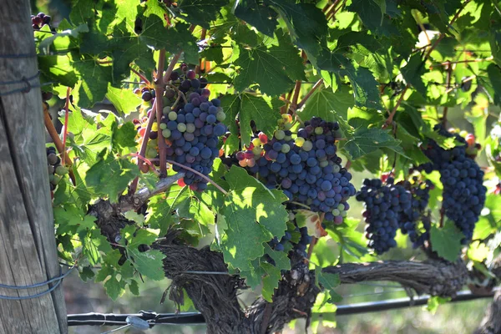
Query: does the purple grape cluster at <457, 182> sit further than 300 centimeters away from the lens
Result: No.
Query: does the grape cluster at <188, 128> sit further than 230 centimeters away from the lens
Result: No.
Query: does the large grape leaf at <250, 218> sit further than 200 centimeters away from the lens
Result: No.
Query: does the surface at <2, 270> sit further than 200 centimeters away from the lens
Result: No.
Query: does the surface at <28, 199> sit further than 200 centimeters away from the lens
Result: No.
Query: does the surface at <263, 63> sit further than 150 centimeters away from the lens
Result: No.
